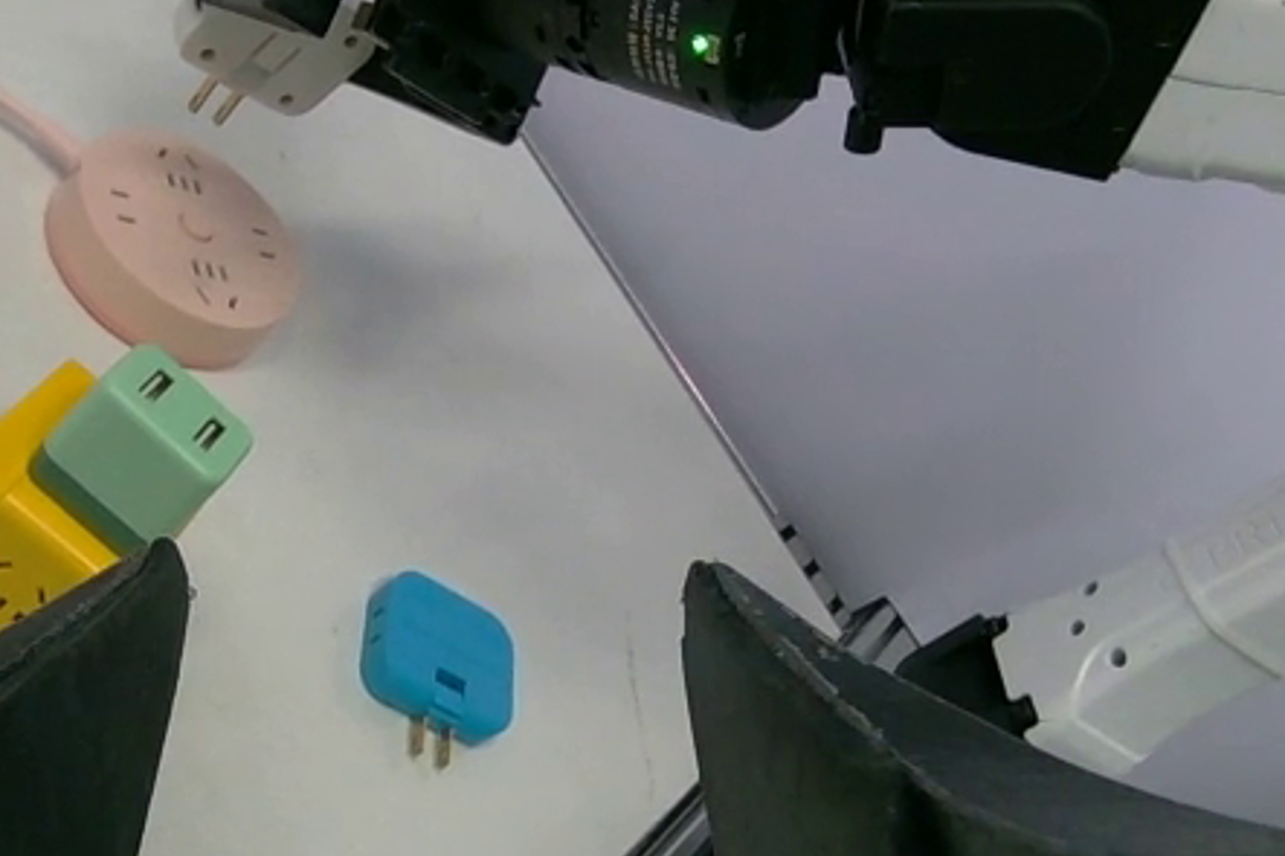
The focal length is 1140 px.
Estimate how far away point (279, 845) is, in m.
0.365
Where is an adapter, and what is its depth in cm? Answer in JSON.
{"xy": [439, 654], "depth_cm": 44.0}
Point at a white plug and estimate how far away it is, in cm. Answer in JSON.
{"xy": [279, 68], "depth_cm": 42.5}
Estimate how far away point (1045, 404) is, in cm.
72.3
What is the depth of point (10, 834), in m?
0.096
